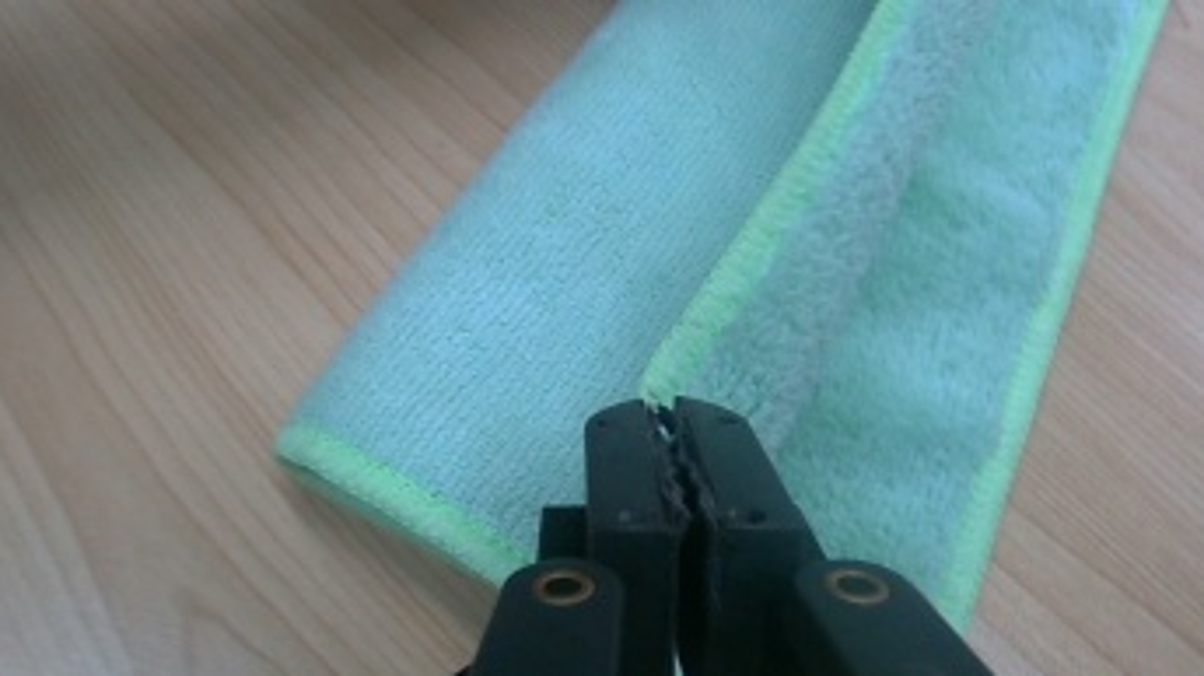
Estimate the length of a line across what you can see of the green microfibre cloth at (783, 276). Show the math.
Real size: about 13.5 cm
Endpoints: (477, 179), (1047, 361)
Size in the image = sqrt((1047 - 477)^2 + (361 - 179)^2) = 598 px
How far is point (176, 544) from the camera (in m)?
0.15
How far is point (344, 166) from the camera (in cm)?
19.1
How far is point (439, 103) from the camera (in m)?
0.20
